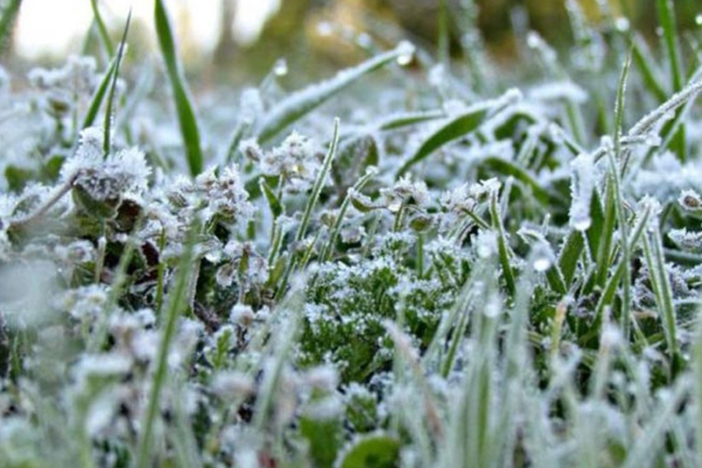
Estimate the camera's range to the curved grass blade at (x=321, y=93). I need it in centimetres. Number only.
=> 40.5
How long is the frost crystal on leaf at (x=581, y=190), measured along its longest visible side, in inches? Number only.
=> 0.6
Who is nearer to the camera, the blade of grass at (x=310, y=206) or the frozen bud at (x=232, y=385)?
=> frozen bud
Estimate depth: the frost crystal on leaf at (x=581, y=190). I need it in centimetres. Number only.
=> 27.3
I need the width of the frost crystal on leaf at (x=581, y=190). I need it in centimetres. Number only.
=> 0.4
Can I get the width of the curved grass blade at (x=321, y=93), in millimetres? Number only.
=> 5
